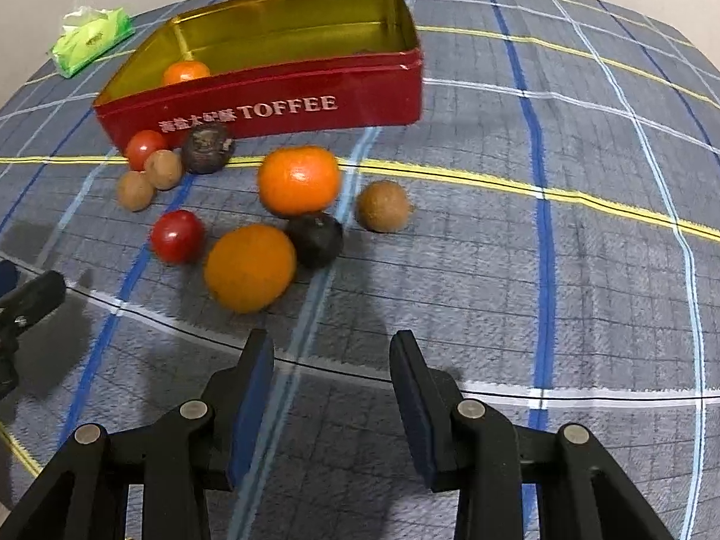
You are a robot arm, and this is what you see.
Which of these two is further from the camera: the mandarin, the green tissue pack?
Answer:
the green tissue pack
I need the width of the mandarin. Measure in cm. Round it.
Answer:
roughly 4 cm
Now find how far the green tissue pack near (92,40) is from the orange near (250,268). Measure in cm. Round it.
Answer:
roughly 54 cm
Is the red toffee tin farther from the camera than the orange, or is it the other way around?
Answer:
the red toffee tin
